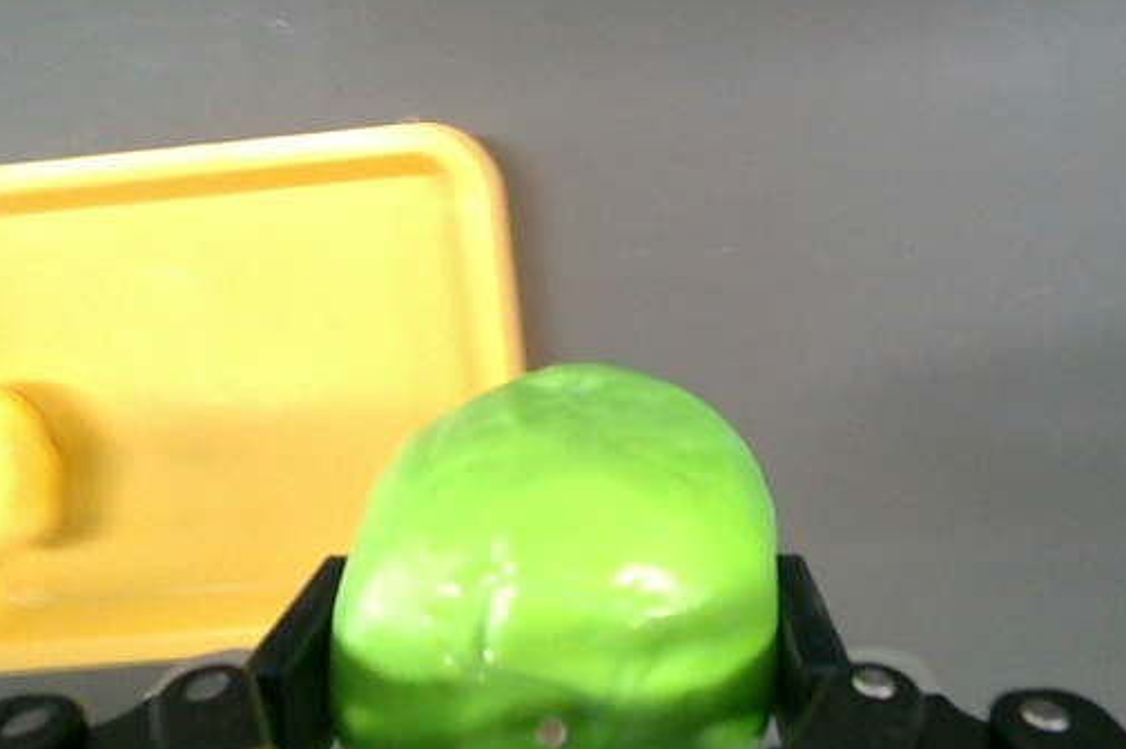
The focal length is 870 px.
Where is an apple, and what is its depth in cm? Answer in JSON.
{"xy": [551, 607], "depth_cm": 12.2}
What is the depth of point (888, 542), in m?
0.465
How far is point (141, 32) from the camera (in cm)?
43.2
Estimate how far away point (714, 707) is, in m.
0.125
